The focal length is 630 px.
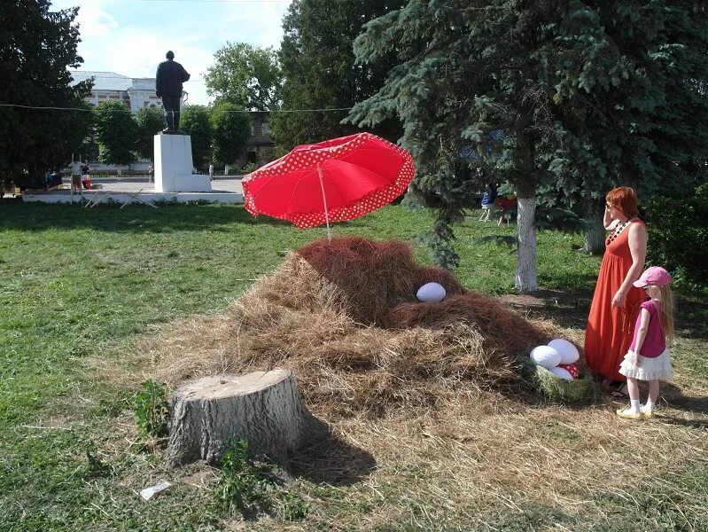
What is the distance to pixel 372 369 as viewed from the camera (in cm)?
499

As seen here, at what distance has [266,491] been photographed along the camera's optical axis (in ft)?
11.8

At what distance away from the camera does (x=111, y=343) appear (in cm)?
648

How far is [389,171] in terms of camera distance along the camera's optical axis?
20.9 feet

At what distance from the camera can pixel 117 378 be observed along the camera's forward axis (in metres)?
5.46

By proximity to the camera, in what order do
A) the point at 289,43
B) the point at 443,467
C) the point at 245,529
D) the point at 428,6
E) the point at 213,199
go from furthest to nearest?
the point at 289,43 > the point at 213,199 > the point at 428,6 > the point at 443,467 > the point at 245,529

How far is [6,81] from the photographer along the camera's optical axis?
2067 centimetres

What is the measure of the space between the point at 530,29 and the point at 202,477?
668 cm

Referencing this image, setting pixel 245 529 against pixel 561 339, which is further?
pixel 561 339

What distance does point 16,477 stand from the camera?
149 inches

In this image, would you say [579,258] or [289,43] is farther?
[289,43]

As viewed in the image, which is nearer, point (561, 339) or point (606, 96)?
point (561, 339)

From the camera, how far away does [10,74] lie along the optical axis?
67.3 ft

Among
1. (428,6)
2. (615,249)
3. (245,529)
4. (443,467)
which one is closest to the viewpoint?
(245,529)

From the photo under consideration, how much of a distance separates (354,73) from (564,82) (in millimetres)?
21078

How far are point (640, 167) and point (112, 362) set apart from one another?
6082mm

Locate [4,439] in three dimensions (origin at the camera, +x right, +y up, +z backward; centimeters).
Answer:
(-238, -118, -429)

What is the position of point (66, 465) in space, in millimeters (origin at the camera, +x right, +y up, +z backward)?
(-1807, -1248, -3951)

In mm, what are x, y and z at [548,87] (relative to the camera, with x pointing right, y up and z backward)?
(2248, 2059, -7262)

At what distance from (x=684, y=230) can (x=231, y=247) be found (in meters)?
7.86

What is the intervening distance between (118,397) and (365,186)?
120 inches

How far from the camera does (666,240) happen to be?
9.47m

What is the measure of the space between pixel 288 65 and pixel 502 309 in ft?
90.0
